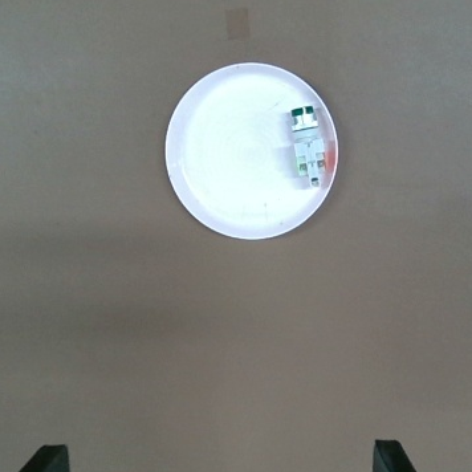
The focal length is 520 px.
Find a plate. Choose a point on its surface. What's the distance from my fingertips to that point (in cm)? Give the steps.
Where the fingertips would meet: pixel (225, 453), depth: about 16.4 cm
Plate: pixel (236, 180), depth: about 57.4 cm
Ahead = object depth - fingertip depth = 57.4 - 16.4 = 41.0 cm
Right of the fingertips: about -1.3 cm
Down from the fingertips: about -14.9 cm
Total distance = sqrt(ahead^2 + right^2 + down^2) = sqrt(41.0^2 + (-1.3)^2 + (-14.9)^2) = 43.6 cm
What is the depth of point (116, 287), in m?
0.61
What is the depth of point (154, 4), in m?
0.54
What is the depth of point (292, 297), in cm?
60.3
